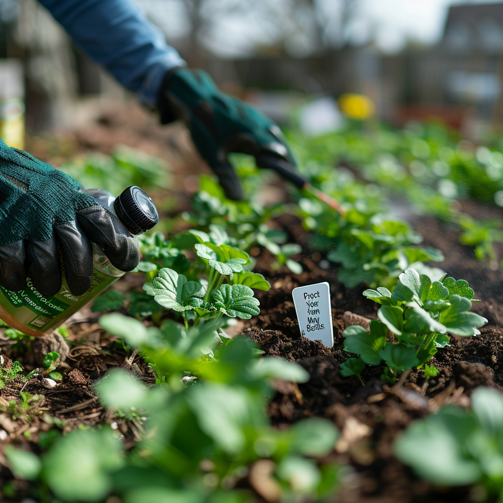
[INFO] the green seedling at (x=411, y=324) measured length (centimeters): 11.1
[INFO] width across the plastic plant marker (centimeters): 2.9
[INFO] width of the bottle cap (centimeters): 3.5
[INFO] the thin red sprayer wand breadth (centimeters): 1.2
